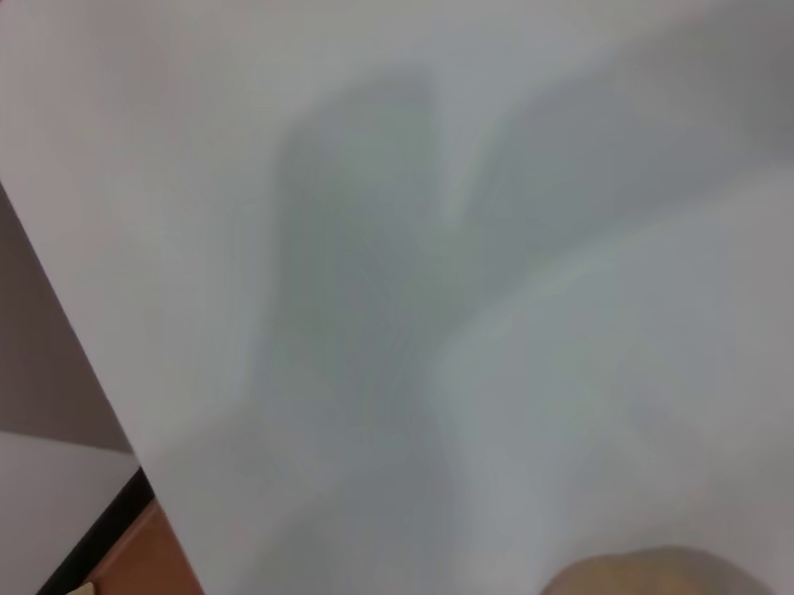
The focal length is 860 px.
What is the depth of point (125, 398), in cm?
37.0
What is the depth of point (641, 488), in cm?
24.7
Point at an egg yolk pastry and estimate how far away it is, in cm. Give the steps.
Position in the image: (655, 591)
Opposite edges: (548, 585), (766, 585)
Apparent size = 766 - 548 = 218 px
True size ≈ 5.8 cm
Depth = focal length × true size / apparent size = 860 × 5.8 / 218 = 22.9 cm
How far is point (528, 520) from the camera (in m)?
0.26
